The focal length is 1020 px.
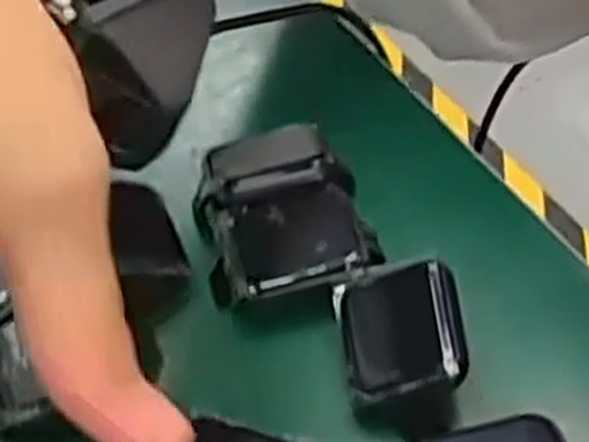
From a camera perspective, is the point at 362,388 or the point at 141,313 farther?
the point at 141,313

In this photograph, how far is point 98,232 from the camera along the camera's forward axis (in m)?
0.179

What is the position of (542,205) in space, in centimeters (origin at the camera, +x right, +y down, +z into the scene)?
(31.6, -2.0, 130.3)

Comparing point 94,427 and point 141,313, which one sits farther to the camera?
point 141,313

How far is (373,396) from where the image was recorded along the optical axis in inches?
11.31

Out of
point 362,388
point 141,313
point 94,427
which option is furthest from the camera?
point 141,313

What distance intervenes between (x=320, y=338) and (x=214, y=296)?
0.038 meters

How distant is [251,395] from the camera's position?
313 millimetres

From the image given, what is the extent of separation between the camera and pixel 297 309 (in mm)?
323

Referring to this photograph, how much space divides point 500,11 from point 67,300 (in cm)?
23.1

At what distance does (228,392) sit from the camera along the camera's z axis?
31.4 centimetres

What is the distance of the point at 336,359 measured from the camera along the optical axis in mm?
314

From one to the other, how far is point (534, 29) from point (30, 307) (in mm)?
248

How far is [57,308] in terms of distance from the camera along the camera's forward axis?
17.9 centimetres

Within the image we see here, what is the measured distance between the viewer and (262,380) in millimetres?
315

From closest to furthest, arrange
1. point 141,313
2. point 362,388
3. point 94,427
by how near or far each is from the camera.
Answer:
point 94,427
point 362,388
point 141,313

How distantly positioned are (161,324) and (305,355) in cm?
4.7

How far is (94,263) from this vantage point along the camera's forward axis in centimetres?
18.0

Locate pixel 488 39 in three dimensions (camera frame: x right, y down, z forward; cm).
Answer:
(7.0, -6.6, 37.1)

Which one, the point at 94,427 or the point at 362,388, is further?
the point at 362,388

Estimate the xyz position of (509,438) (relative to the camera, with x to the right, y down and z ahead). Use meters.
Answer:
(0.058, 0.058, 0.274)
